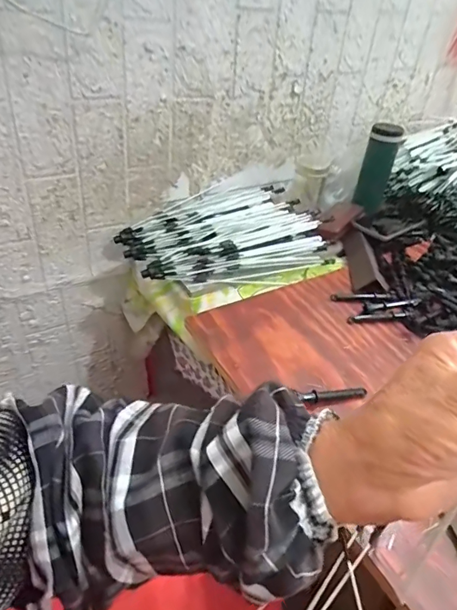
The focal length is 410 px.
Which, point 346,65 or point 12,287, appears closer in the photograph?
point 12,287

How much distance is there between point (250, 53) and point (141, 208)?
1.005 ft

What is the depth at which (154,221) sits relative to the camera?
28.26 inches

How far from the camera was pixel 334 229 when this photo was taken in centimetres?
78.2

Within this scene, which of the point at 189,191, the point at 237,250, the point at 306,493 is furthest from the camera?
the point at 189,191

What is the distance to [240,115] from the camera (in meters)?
0.720

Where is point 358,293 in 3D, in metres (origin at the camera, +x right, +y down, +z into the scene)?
(0.202, -0.017, 0.639)

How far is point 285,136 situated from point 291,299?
36.3 cm

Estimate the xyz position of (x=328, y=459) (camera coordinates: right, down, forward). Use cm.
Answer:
(4.9, 7.6, 20.2)

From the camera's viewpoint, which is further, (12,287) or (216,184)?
(216,184)

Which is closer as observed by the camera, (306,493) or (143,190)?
(306,493)

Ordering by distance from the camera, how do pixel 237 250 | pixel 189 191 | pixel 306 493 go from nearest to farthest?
pixel 306 493
pixel 237 250
pixel 189 191

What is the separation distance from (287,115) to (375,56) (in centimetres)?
21.9

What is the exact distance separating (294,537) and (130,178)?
61.0 cm

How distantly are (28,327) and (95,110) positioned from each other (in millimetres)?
384

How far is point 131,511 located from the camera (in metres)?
0.220

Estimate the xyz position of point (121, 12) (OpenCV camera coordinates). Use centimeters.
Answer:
(-14.1, -38.3, 54.1)

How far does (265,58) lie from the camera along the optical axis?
0.674 meters

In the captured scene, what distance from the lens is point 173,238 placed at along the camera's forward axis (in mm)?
682

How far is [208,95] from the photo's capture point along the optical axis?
65.5 centimetres

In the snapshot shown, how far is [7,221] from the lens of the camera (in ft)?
2.010

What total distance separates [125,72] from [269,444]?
22.18 inches

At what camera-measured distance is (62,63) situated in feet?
1.708
